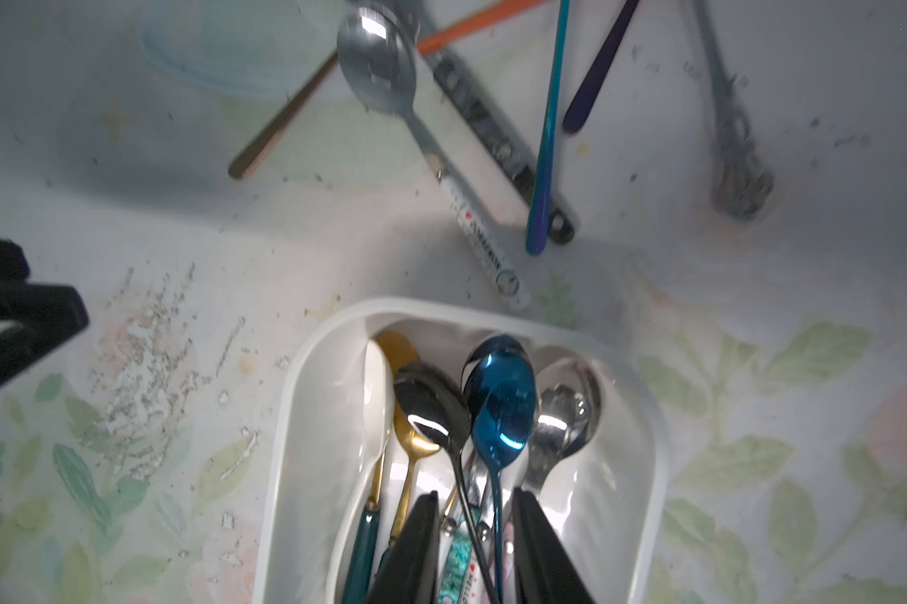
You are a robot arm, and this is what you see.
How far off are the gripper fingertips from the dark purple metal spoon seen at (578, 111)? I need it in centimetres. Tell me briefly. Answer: That's about 19.3 cm.
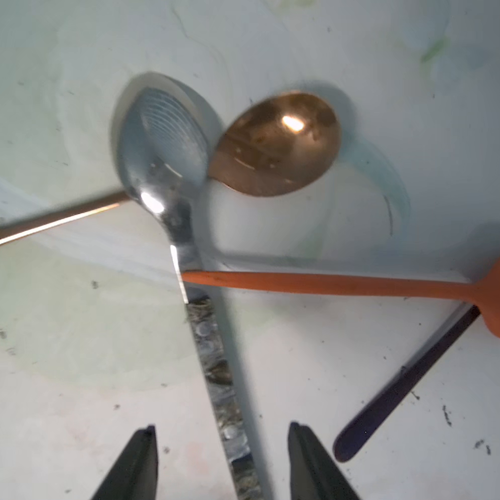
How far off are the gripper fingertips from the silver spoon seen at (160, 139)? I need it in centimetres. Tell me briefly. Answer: That's about 11.7 cm.
